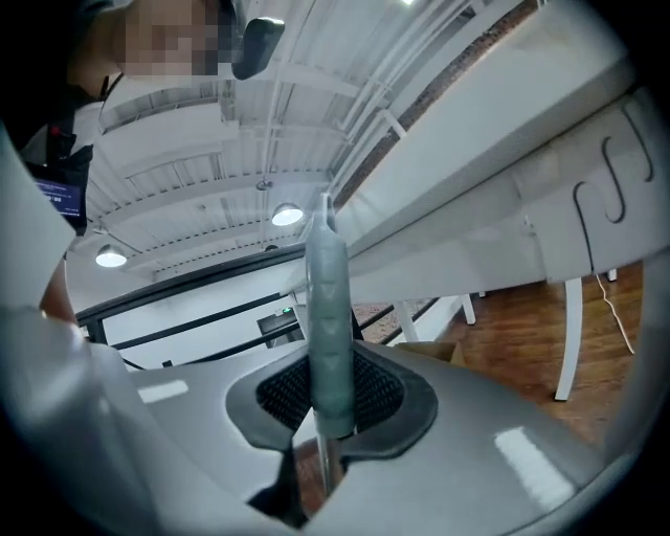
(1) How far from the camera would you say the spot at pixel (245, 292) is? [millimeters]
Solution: Around 4587 mm.
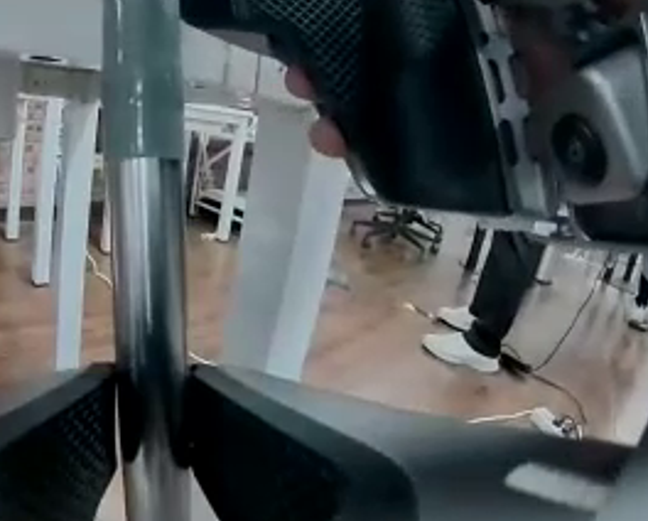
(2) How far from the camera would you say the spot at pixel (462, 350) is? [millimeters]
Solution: Around 1526 mm.
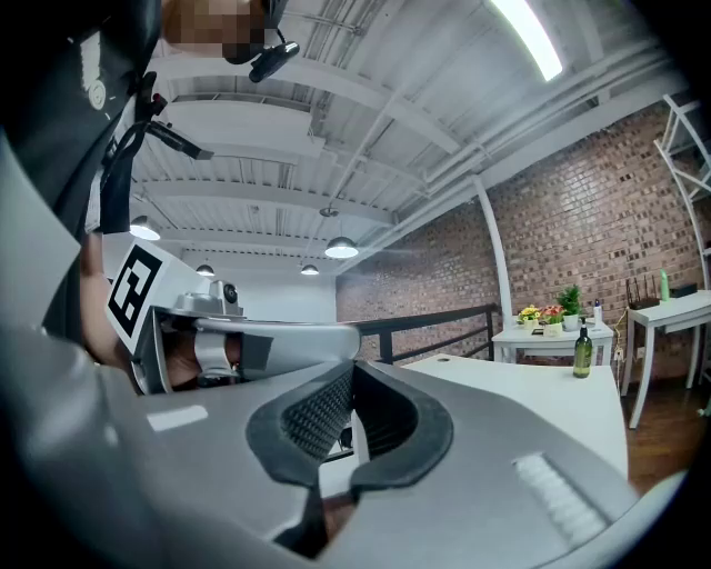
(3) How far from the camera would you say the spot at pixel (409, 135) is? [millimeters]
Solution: Around 1524 mm.
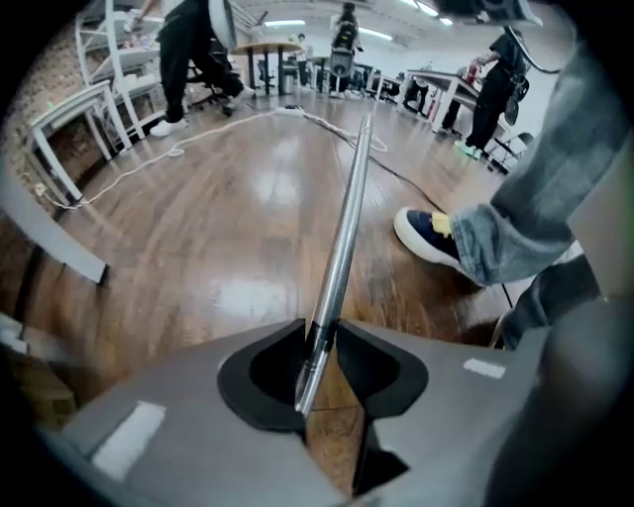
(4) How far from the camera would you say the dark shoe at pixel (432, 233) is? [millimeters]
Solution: Around 219 mm.
